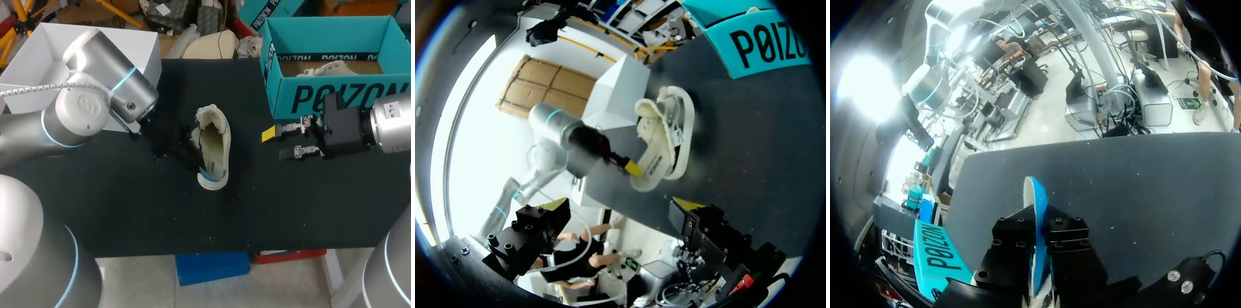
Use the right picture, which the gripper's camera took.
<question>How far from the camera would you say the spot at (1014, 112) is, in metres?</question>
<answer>1.81 m</answer>
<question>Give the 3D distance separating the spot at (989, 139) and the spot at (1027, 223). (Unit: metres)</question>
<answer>2.32 m</answer>
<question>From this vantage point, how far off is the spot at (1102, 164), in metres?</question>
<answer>0.19 m</answer>
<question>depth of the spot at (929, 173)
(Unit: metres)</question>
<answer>3.48 m</answer>
